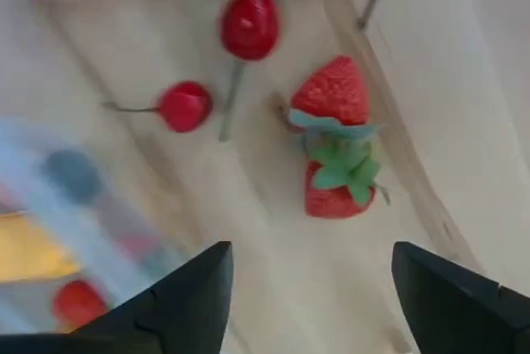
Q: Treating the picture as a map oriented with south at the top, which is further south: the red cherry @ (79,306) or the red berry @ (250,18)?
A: the red berry
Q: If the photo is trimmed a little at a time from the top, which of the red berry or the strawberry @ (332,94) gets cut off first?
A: the red berry
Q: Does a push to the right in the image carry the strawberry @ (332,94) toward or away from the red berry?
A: away from
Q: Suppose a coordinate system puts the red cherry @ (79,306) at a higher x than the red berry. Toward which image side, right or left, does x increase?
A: left
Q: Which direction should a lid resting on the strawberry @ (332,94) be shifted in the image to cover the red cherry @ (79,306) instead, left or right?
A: left
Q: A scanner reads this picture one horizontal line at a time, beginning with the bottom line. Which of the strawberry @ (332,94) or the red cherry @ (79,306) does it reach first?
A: the red cherry
